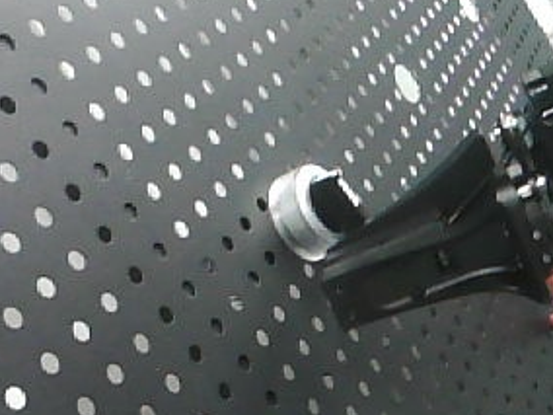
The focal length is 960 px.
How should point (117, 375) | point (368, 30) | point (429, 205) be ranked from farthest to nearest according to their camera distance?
point (368, 30)
point (429, 205)
point (117, 375)

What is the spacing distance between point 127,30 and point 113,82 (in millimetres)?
28

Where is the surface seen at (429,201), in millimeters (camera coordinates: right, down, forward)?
(50, -2, 315)

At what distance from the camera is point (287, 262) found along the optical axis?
1.234 ft

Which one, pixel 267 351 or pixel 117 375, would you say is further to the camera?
pixel 267 351

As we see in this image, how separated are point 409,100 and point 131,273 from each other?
26.1cm

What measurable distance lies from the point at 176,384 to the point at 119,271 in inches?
1.59

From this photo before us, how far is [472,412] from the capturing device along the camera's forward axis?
442 millimetres

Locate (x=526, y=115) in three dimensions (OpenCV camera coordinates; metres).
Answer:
(0.081, -0.030, 0.314)

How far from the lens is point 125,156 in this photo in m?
0.328

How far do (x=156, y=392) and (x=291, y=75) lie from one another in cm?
19.1

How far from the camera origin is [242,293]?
347 millimetres

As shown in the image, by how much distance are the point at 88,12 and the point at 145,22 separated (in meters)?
0.029

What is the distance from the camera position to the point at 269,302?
1.172 feet

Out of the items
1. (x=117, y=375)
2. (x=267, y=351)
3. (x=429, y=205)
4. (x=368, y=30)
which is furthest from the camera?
(x=368, y=30)

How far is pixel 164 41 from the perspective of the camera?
1.215 feet

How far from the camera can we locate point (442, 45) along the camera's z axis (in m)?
0.598

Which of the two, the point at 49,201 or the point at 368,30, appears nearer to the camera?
the point at 49,201

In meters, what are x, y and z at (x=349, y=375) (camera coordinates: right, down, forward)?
(0.029, 0.067, 0.378)

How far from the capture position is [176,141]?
13.85 inches

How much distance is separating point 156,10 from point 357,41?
156mm

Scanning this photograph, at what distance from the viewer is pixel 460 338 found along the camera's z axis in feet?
1.516
